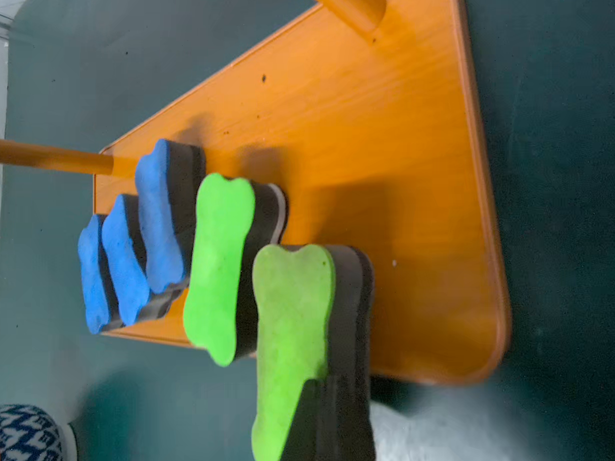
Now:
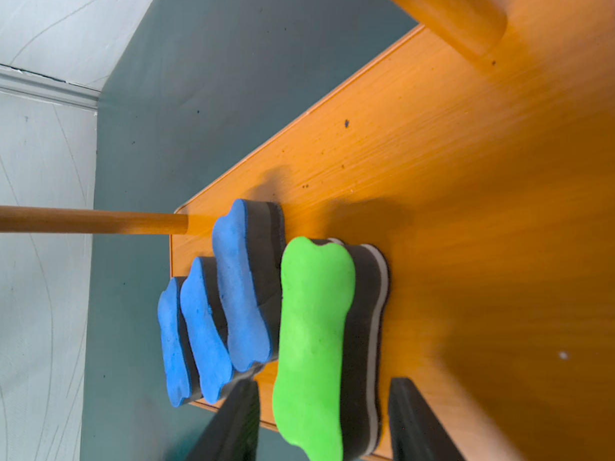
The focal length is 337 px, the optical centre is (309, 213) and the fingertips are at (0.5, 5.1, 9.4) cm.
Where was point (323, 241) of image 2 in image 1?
[233, 177]
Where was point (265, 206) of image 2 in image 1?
[188, 149]
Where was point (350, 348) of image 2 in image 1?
[247, 261]
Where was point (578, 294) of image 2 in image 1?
[406, 219]
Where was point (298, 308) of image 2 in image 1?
[209, 234]
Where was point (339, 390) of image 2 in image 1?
[236, 297]
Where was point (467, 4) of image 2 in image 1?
out of view
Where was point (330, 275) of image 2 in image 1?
[235, 206]
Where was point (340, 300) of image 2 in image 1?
[241, 226]
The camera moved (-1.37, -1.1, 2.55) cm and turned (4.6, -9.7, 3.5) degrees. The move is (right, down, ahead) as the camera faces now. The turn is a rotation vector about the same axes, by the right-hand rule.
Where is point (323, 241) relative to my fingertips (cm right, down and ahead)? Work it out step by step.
In image 1: (233, 177)
Lens distortion: small
Without the rotation = (233, 177) rotated by (-4.6, 9.7, -3.5) degrees = (290, 208)
Shift in x = 290 - 323 = -33 px
Pixels from centre = 290 - 309 = -19 px
Depth = (focal length × move right - pixels from centre × move ahead) / shift = (337 × (-1.37) - (-19) × 2.55) / (-33) = (-461.69 - (-48.45)) / (-33) = -413.24 / (-33) = 12.5 cm
Right of the camera = (x - centre x) × depth / focal length = (323 - 309) × 12.5 / 337 = 0.5 cm
Down from the camera = (y - centre y) × depth / focal length = (241 - 213) × 12.5 / 337 = 1.0 cm
From the fingertips = (right, down, depth) - fingertips = (0.5, 1.0, 12.5) - (0.5, 5.1, 9.4) = (0.0, -4.1, 3.1) cm
If I closed now, would that point be between the fingertips? no
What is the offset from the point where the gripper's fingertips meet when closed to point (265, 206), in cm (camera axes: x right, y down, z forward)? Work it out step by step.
In image 1: (188, 149)
Lens distortion: small, but non-square pixels can throw off triangulation
Depth by eye ≈ 17.0 cm
Right of the camera = (x - centre x) × depth / focal length = (265 - 309) × 17.0 / 337 = -2.2 cm
Down from the camera = (y - centre y) × depth / focal length = (206 - 213) × 17.0 / 337 = -0.4 cm
From the fingertips = (right, down, depth) - fingertips = (-2.2, -0.4, 17.0) - (0.5, 5.1, 9.4) = (-2.7, -5.5, 7.6) cm
If I closed now, would that point be between the fingertips? no
